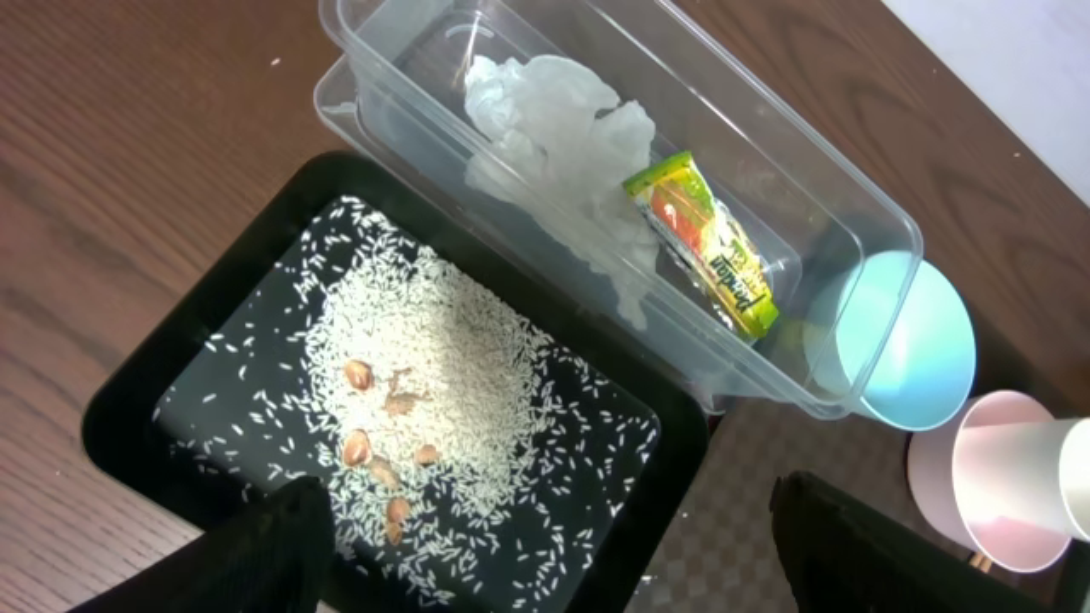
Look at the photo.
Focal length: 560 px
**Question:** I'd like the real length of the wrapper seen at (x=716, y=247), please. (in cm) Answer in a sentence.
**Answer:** The physical length of the wrapper seen at (x=716, y=247) comes to roughly 13.3 cm.

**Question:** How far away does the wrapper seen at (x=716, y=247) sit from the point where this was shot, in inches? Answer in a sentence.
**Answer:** The range from the camera to the wrapper seen at (x=716, y=247) is 14.4 in.

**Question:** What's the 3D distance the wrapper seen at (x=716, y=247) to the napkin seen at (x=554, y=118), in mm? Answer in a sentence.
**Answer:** The distance of the wrapper seen at (x=716, y=247) from the napkin seen at (x=554, y=118) is about 134 mm.

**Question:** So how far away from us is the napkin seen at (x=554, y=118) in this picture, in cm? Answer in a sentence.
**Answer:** The napkin seen at (x=554, y=118) appears at a camera distance of 33.6 cm.

